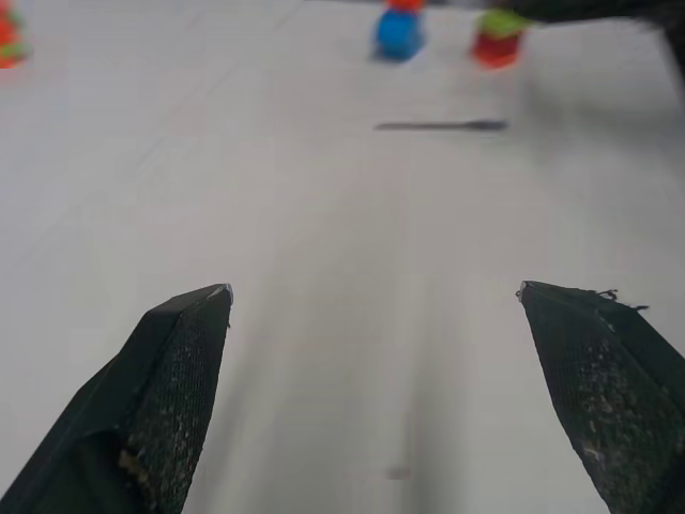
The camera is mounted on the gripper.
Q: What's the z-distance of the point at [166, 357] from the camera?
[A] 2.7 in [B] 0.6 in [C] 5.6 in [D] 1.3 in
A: A
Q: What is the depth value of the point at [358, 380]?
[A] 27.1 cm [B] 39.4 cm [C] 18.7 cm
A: C
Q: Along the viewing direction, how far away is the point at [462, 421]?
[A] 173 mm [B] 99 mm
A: A
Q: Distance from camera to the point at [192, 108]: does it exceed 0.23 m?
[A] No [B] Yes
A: B
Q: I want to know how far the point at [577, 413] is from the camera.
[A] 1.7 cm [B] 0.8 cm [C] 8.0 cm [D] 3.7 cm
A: C
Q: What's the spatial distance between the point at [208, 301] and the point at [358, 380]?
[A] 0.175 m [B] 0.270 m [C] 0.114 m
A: C
